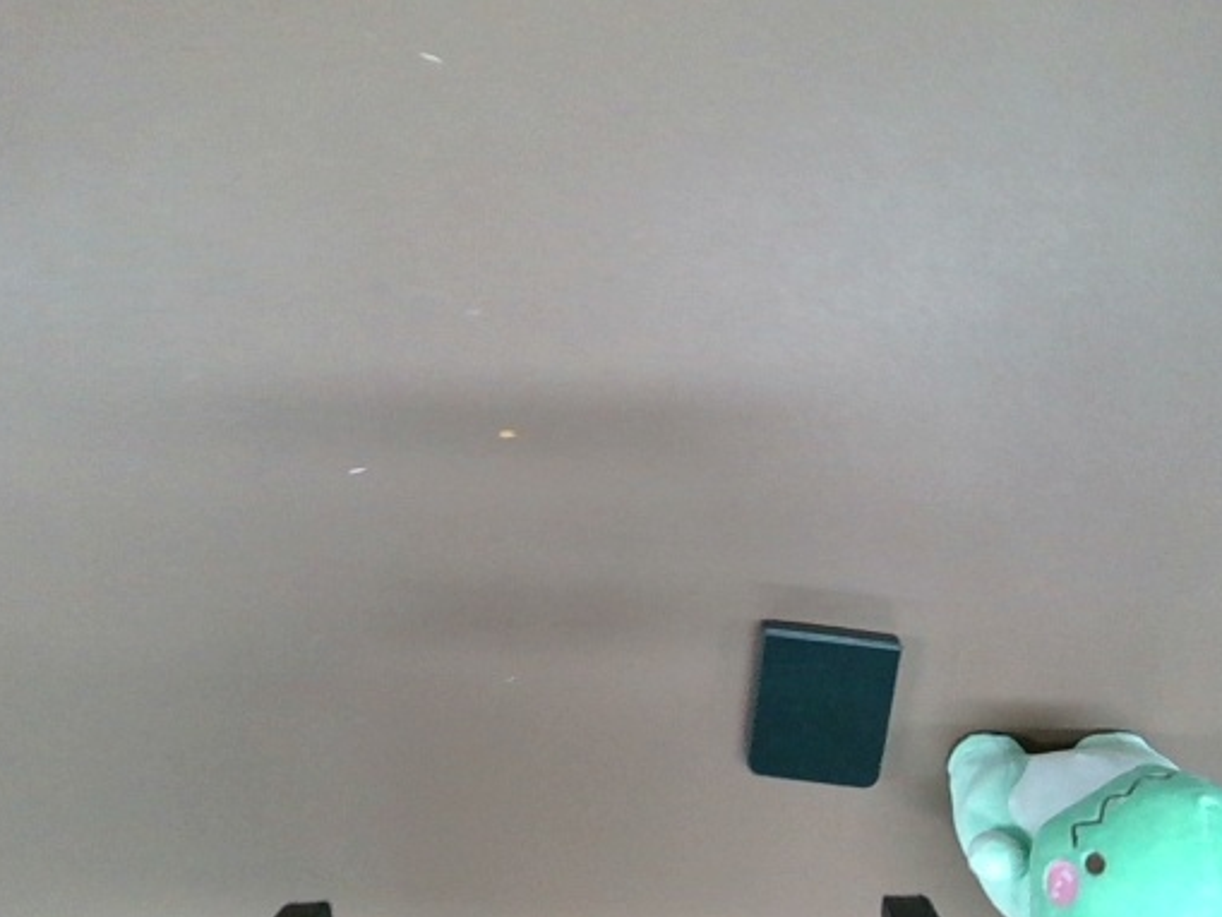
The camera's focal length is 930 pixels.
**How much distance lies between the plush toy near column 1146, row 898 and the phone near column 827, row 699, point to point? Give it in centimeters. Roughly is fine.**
The real-world distance between the plush toy near column 1146, row 898 and the phone near column 827, row 699 is approximately 19 centimeters.

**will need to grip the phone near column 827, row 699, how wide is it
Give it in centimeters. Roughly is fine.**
Side to side, the width of the phone near column 827, row 699 is about 7 centimeters.

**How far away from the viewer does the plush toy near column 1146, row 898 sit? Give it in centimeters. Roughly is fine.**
The camera is separated from the plush toy near column 1146, row 898 by 33 centimeters.

